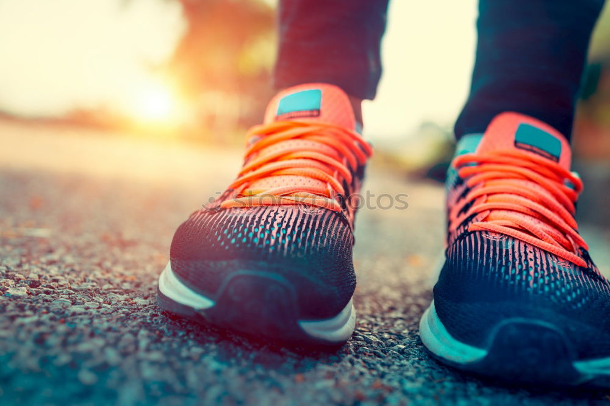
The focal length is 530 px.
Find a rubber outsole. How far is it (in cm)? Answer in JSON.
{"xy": [254, 308], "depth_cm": 26.0}
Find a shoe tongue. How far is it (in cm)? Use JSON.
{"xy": [526, 138], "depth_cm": 36.7}
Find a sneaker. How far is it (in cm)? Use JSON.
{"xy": [278, 228], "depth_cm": 28.7}
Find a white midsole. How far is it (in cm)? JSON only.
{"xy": [308, 327], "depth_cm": 26.7}
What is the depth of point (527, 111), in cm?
38.5
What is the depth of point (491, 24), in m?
0.411
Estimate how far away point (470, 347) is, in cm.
27.4
